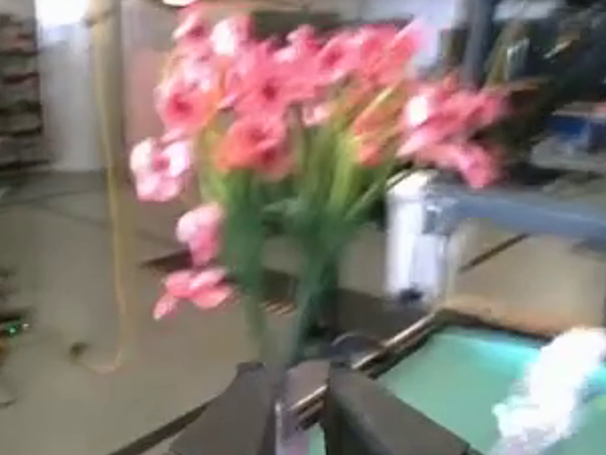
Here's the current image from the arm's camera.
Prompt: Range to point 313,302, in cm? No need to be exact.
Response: 49 cm

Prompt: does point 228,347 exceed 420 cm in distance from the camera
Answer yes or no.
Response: no

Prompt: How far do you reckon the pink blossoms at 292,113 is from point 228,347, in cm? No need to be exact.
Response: 245 cm

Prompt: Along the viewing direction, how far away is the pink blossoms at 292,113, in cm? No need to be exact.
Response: 42 cm

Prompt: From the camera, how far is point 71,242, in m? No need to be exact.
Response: 4.14 m

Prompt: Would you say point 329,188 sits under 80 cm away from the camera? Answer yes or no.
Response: yes

